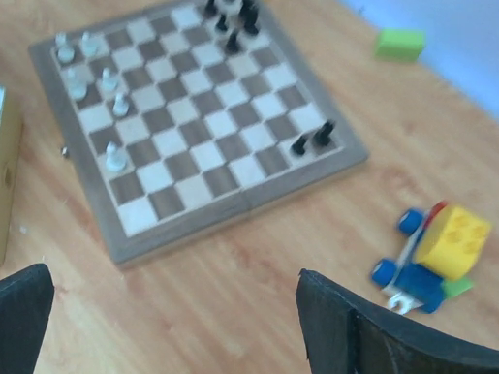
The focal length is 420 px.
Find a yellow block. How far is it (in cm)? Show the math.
Position in the image: (449, 250)
Opposite edges: (436, 272), (469, 212)
Span in pixels = sqrt((469 - 436)**2 + (272 - 212)**2) = 68 px
Physical span ~ 5.8 cm
Distance from the camera = focal length * physical span / span in pixels = 420 * 5.8 / 68 = 35.8 cm
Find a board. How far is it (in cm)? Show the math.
Position in the image: (226, 107)
Opposite edges: (71, 157), (306, 63)
Span in pixels = sqrt((306 - 71)**2 + (157 - 63)**2) = 253 px
Physical span ~ 28.4 cm
Distance from the camera = focal length * physical span / span in pixels = 420 * 28.4 / 253 = 47.1 cm
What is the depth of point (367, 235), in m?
0.427
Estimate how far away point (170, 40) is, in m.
0.485
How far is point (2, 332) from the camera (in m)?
0.110
